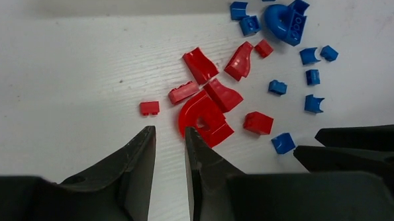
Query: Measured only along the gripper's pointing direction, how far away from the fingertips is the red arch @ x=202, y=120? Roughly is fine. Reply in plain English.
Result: Roughly 2 in ahead of the tips.
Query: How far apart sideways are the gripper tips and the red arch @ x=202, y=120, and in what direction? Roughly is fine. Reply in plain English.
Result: Roughly 1 in to the right for the red arch @ x=202, y=120.
